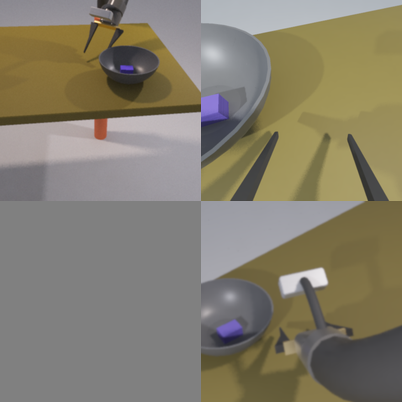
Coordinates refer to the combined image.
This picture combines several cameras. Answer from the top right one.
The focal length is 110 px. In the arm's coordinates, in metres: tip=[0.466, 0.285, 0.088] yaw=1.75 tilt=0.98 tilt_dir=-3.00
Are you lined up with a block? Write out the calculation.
Block: at (202, 112)
Where the gripper would land if it went straight down: (311, 140)
Gap right in the picture ≈ -0.120 m
Gap up in the picture ≈ 0.018 m
Picture right, in the arm's axes = (cos(yaw), sin(yaw)) = (cos(1.75), sin(1.75)) = (-0.178, 0.984)
Picture up, in the arm's axes = (-sin(yaw), cos(yaw)) = (-0.984, -0.178)
Move = gap right × picture right + gap up × picture up = -0.120 × (-0.178, 0.984) + 0.018 × (-0.984, -0.178) = (0.004, -0.121) m
Goal = tip + move = (0.466, 0.285) + (0.004, -0.121) = (0.470, 0.164) m
Length of the move = √(0.004² + (-0.121)²) = 0.121 m
Lined up (within 0.02 m)? 0.121 ≥ 0.02, so no
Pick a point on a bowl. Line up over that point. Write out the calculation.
Bowl: at (223, 73)
Where the gripper would land if it went straight down: (311, 140)
Gap right in the picture ≈ -0.138 m
Gap up in the picture ≈ 0.086 m
Picture right, in the arm's axes = (cos(yaw), sin(yaw)) = (cos(1.75), sin(1.75)) = (-0.178, 0.984)
Picture up, in the arm's axes = (-sin(yaw), cos(yaw)) = (-0.984, -0.178)
Move = gap right × picture right + gap up × picture up = -0.138 × (-0.178, 0.984) + 0.086 × (-0.984, -0.178) = (-0.060, -0.151) m
Goal = tip + move = (0.466, 0.285) + (-0.060, -0.151) = (0.406, 0.134) m
Length of the move = √((-0.060)² + (-0.151)²) = 0.162 m
Lined up already (within 0.02 m)? 0.162 ≥ 0.02, so no
